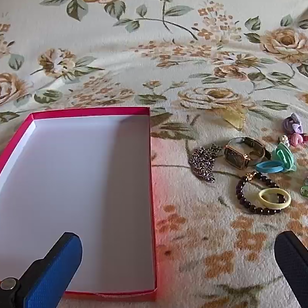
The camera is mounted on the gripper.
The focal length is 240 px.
(1) Are the camera and the point at <224, 131> separated by more than 30 inches? (Y/N)
Solution: N
(2) I want to know how far the teal flower seen at <286, 158> is from the camera. (in inches)
Solution: Approximately 10.7 inches
(3) Judge whether the point at <181, 113> lies more than 40 inches away from the camera. (Y/N)
Solution: N
(4) Estimate the camera's range to the point at <291, 114>. (in inches)
Solution: Approximately 15.3 inches
